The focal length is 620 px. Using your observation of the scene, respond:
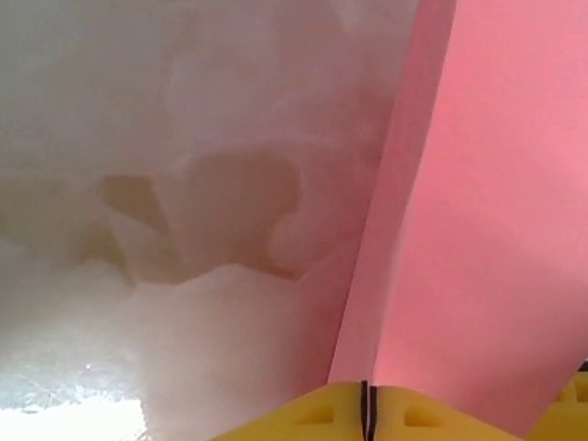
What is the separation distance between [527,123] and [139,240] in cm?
7.6

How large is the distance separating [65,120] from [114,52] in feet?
0.045

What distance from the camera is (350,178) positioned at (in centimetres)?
13.6

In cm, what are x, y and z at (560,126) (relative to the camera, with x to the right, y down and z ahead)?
(5.1, -1.8, 11.4)

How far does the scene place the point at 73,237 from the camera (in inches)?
4.32

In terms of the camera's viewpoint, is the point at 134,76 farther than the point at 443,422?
Yes

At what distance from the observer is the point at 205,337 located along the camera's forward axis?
128mm

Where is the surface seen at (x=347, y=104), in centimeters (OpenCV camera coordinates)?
(1.2, -2.5, 13.1)

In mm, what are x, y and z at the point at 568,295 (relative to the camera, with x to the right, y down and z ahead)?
(57, 16, 125)

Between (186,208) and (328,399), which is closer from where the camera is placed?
(328,399)

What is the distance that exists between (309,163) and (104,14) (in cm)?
4.8

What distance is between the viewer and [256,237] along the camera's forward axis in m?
0.128

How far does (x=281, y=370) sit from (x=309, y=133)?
53mm

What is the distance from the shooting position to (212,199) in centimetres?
12.1

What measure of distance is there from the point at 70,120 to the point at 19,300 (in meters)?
0.031

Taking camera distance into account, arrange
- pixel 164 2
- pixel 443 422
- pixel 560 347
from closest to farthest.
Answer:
pixel 443 422 < pixel 164 2 < pixel 560 347

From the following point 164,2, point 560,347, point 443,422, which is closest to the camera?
point 443,422

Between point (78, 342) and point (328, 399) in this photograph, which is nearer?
point (328, 399)

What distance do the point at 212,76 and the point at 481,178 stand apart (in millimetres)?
55

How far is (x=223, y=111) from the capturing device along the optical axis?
117mm

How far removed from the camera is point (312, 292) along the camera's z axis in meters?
0.139

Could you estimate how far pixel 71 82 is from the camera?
0.339 ft

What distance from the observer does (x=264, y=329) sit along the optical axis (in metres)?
0.134
